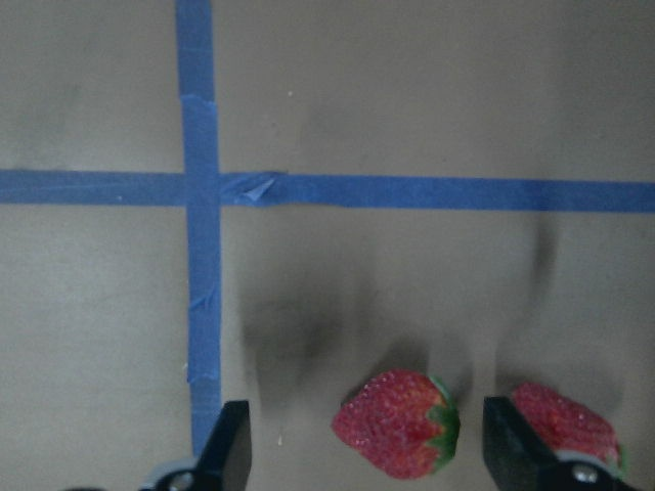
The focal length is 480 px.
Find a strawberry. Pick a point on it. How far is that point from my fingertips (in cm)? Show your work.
Where the fingertips would meet: pixel (364, 418), depth ≈ 16.0 cm
Strawberry: pixel (401, 421), depth ≈ 14.0 cm
Ahead = object depth - fingertip depth = 14.0 - 16.0 = -2.0 cm
Right of the fingertips ≈ 0.9 cm
Down from the fingertips ≈ -0.6 cm
Straight-line distance = sqrt(ahead^2 + right^2 + down^2) = sqrt((-2.0)^2 + 0.9^2 + (-0.6)^2) = 2.3 cm
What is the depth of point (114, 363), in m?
0.154
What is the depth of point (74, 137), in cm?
13.7
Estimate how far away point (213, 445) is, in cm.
12.3
